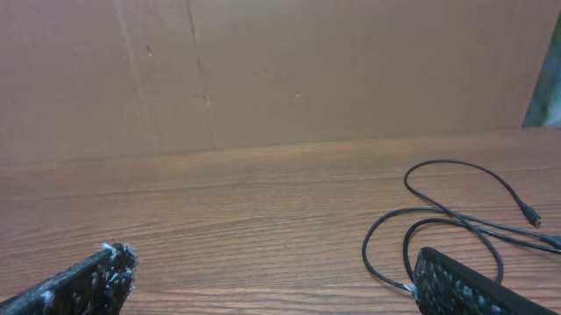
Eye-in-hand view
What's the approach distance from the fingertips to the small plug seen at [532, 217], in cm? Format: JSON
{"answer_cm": 21.5}
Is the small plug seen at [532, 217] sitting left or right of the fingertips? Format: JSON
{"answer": "right"}
